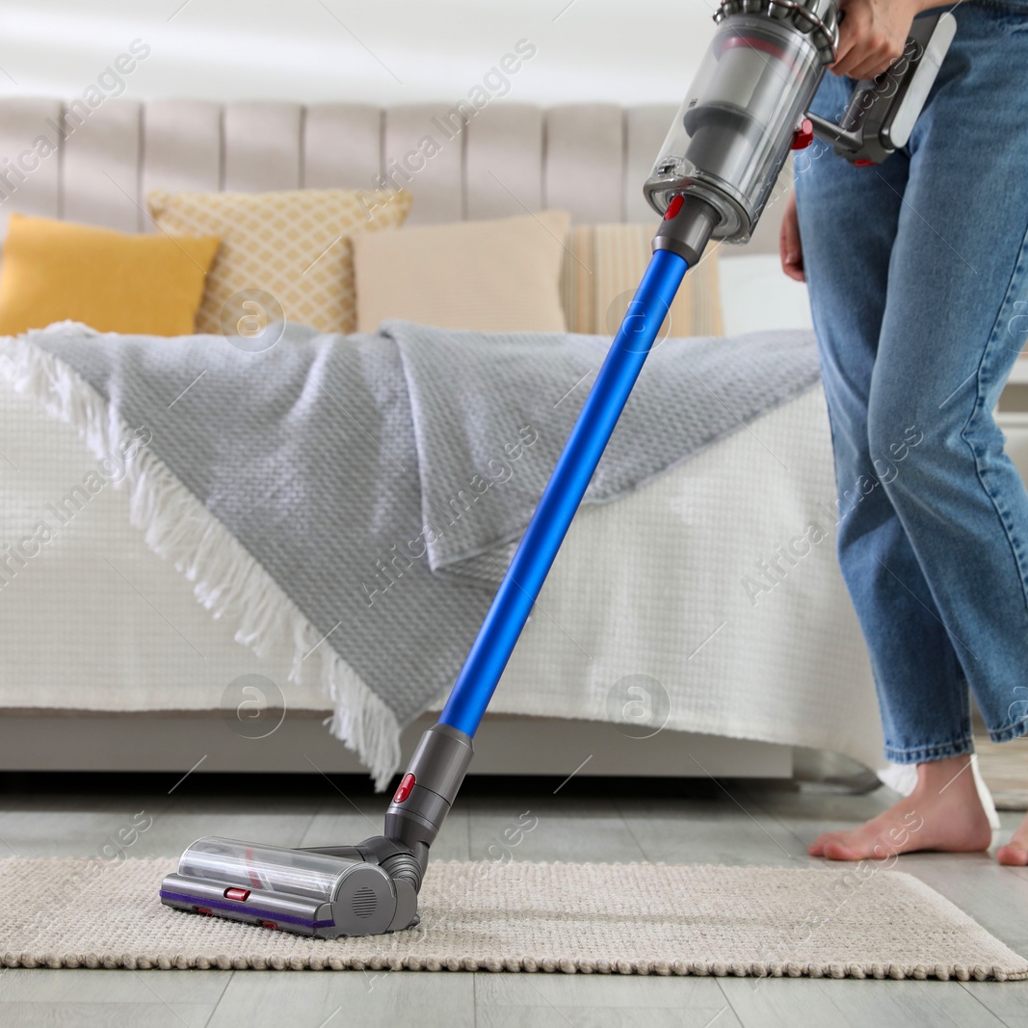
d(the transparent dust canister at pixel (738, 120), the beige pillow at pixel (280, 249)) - 2.02 metres
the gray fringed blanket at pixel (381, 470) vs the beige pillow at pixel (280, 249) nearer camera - The gray fringed blanket
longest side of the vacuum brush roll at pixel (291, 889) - 0.23 metres
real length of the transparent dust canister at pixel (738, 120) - 0.22 metres
